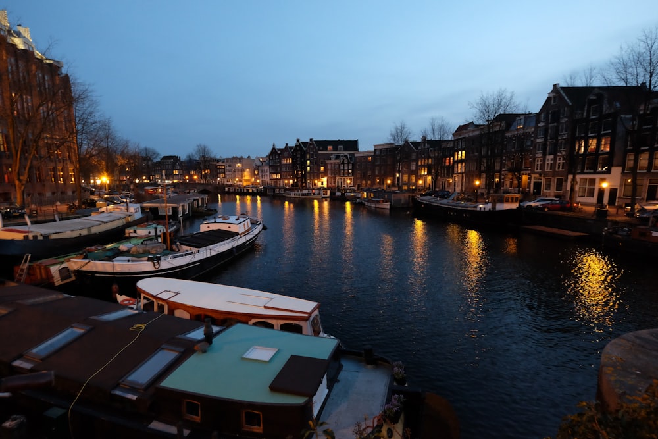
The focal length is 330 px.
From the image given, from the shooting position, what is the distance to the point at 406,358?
1683cm

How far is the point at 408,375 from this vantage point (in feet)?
50.6

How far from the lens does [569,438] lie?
5008 millimetres

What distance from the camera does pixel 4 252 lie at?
82.6 ft

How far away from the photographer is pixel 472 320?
825 inches

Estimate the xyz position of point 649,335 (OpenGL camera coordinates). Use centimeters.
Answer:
(1206, -436, -1247)

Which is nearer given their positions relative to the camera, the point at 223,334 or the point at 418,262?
the point at 223,334

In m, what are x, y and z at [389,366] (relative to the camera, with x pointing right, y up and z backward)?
(2.23, -5.37, -12.11)

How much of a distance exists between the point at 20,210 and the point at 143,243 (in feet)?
85.3

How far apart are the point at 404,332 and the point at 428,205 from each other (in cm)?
5666

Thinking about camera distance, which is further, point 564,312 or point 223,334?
point 564,312

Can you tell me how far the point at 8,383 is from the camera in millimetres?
5082

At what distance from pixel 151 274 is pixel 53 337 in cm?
1470

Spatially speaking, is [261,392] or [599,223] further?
[599,223]

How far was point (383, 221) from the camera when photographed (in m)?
63.6

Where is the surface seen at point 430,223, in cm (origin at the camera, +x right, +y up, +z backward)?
(1846, -72, -6009)

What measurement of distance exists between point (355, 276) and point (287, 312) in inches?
652

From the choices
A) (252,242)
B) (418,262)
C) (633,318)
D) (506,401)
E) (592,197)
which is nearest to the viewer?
(506,401)

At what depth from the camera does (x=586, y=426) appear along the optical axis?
15.9 ft

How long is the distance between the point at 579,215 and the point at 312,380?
50.8 metres

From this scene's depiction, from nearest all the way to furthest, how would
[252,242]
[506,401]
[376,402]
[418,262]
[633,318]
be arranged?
1. [376,402]
2. [506,401]
3. [633,318]
4. [418,262]
5. [252,242]

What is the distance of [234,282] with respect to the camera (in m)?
28.5

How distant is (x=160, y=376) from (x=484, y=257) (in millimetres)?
34279
